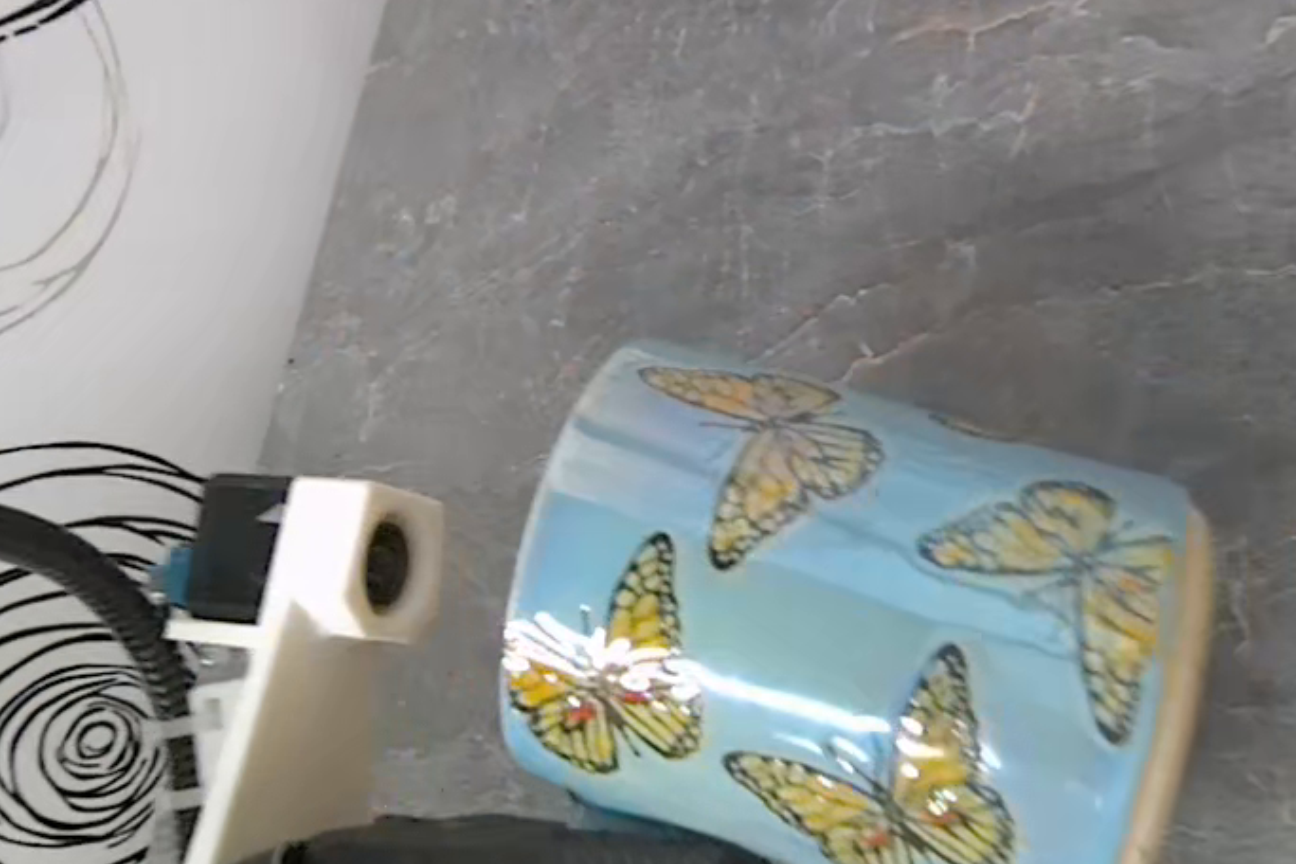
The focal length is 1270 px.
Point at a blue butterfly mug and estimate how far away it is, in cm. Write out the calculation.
Position in the image: (846, 677)
Opposite edges: (501, 669), (1158, 859)
Size in the image = √((1158 − 501)² + (859 − 669)²) = 684 px
Physical size ≈ 11.0 cm
Distance = focal length × physical size / size in the image = 1270 × 11.0 / 684 = 20.4 cm
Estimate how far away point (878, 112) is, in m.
0.383
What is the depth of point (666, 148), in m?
0.459
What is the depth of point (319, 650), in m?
0.272
